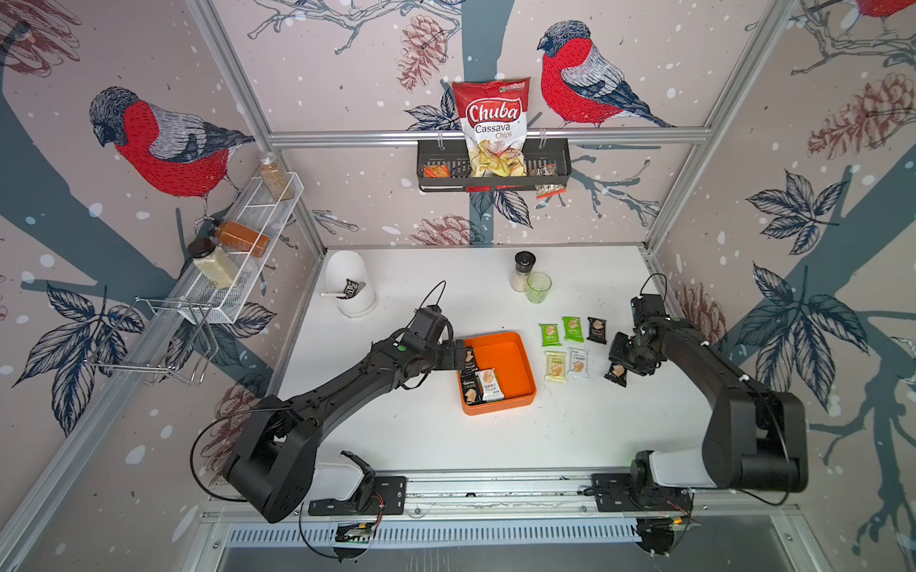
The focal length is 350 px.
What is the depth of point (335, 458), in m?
0.610
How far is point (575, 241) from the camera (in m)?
1.264
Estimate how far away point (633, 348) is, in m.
0.753
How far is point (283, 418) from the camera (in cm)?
45.8
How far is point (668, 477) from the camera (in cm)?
60.7
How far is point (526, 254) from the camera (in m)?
1.039
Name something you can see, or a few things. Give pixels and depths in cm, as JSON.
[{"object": "cream yellow cookie packet", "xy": [556, 372], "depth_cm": 91.4}, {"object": "orange storage box", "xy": [494, 372], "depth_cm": 90.2}, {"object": "white rounded container", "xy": [345, 272], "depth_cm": 102.8}, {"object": "black cap spice shaker", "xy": [524, 260], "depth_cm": 103.1}, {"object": "green translucent cup", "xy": [538, 283], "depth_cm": 107.2}]
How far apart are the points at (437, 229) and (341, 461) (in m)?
0.797
